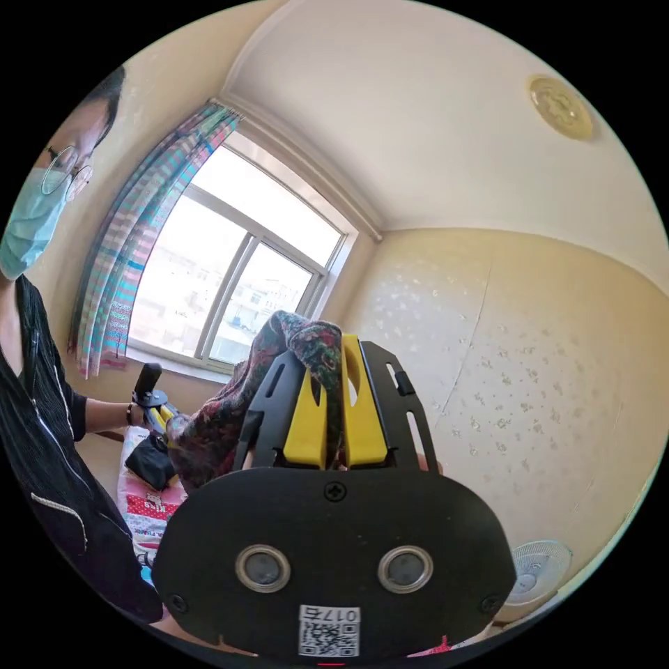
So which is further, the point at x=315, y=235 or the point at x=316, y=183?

The point at x=315, y=235

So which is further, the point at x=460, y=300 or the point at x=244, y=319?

The point at x=244, y=319

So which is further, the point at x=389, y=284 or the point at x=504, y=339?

The point at x=389, y=284

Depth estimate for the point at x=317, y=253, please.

Roughly 183 centimeters

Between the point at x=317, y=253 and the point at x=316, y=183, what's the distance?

Roughly 68 centimeters

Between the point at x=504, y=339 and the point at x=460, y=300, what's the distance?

Roughly 42 centimeters

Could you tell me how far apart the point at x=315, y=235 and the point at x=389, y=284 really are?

Roughly 87 centimeters

